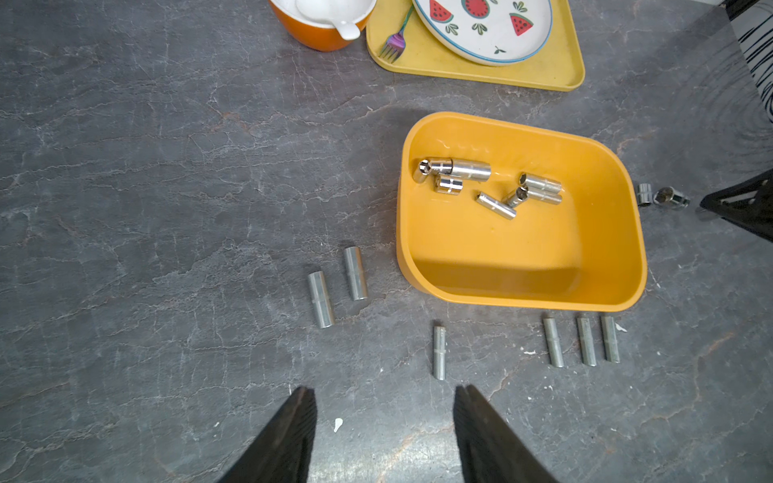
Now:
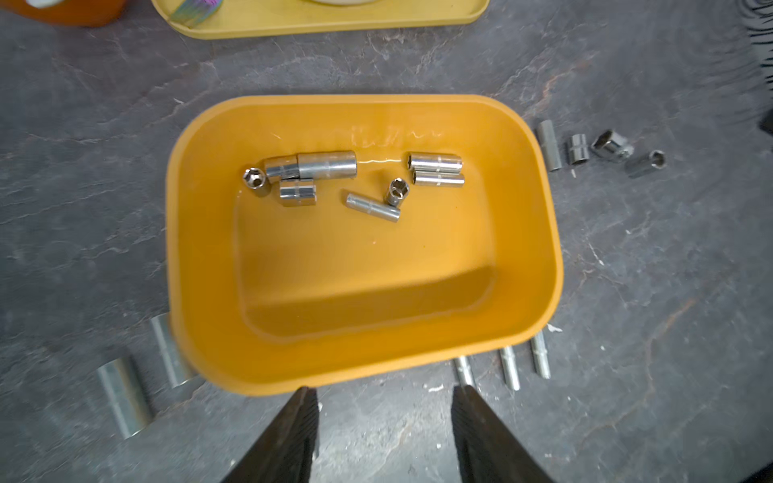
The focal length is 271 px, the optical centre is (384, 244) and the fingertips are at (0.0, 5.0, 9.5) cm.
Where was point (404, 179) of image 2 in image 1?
[523, 189]
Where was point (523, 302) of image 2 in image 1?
[609, 291]
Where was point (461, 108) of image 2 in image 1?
[573, 145]
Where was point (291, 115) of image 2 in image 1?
[465, 129]
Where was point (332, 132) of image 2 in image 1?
[479, 147]
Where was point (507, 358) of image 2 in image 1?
[586, 340]
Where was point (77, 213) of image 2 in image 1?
[299, 169]
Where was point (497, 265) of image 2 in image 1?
[582, 268]
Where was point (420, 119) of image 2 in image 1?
[540, 149]
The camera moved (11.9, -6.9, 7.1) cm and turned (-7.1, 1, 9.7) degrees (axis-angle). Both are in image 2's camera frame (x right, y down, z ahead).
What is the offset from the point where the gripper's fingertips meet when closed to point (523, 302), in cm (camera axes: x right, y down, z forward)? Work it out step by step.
In image 1: (609, 291)
Lens distortion: small
With the camera's turn undone = (609, 291) rotated by (7.1, -1, -9.7) degrees = (602, 219)
Shift in y = 219 - 302 = -83 px
Pixels from centre = 219 - 244 = -25 px
Depth = (focal length · move down - pixels from centre · move ahead) / shift = (271 · (-6.9) - (-25) · 7.1) / (-83) = (-1869.9 - (-177.5)) / (-83) = -1692.4 / (-83) = 20.4 cm
Right of the camera ≈ 10.5 cm
Down from the camera ≈ 4.1 cm
Offset = (right, down, depth) - fingertips = (10.5, 4.1, 20.4) - (0.0, 5.0, 9.5) = (10.5, -0.9, 10.9) cm
Between the fingers? no
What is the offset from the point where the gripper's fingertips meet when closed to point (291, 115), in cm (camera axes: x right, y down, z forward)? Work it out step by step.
In image 1: (465, 129)
Lens distortion: small
With the camera's turn undone = (465, 129) rotated by (7.1, -1, -9.7) degrees = (440, 75)
Shift in x = 440 - 291 = 149 px
Pixels from centre = 440 - 384 = 56 px
Depth = (focal length · move right - pixels from centre · move ahead) / shift = (271 · 11.9 - 56 · 7.1) / 149 = (3224.9 - 397.6) / 149 = 2827.3 / 149 = 19.0 cm
Right of the camera ≈ -6.5 cm
Down from the camera ≈ -8.5 cm
Offset = (right, down, depth) - fingertips = (-6.5, -8.5, 19.0) - (0.0, 5.0, 9.5) = (-6.5, -13.5, 9.5) cm
Between the fingers? no
